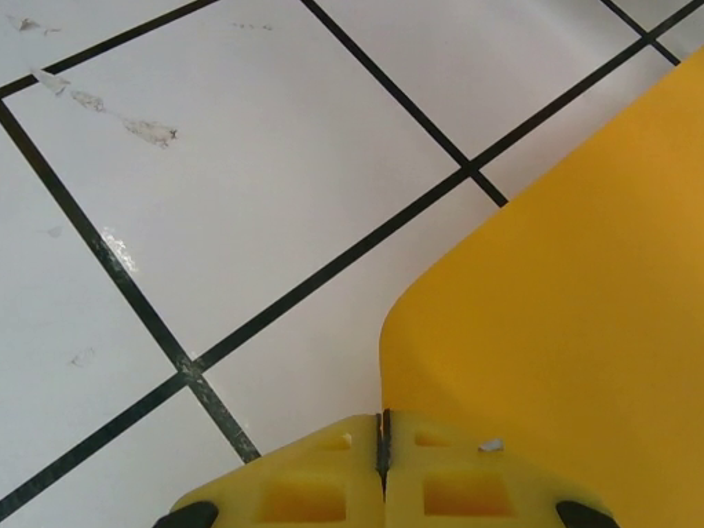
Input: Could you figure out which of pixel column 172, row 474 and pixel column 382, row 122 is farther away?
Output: pixel column 382, row 122
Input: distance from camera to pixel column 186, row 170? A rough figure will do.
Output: approximately 156 mm
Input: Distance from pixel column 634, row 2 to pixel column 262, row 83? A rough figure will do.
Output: approximately 152 mm
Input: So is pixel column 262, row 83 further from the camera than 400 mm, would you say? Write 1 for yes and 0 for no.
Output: 0
